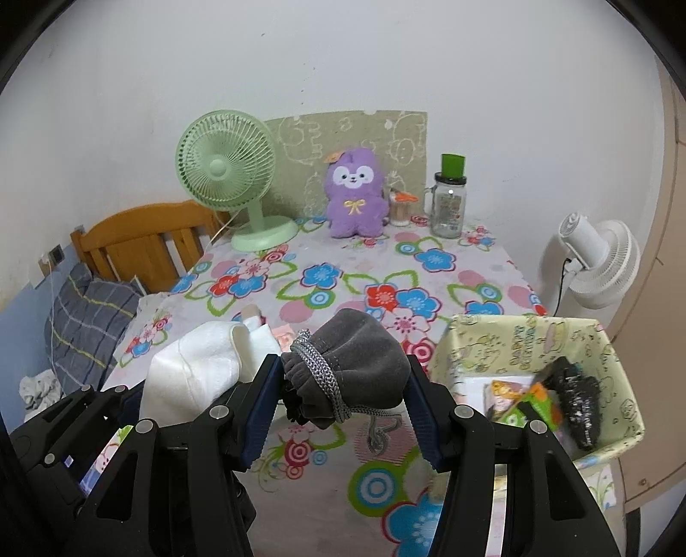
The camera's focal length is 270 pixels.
Q: How far from the camera would you say the grey drawstring pouch is?
A: approx. 10.7 cm
Q: The grey drawstring pouch less wide than 3 cm?
A: no
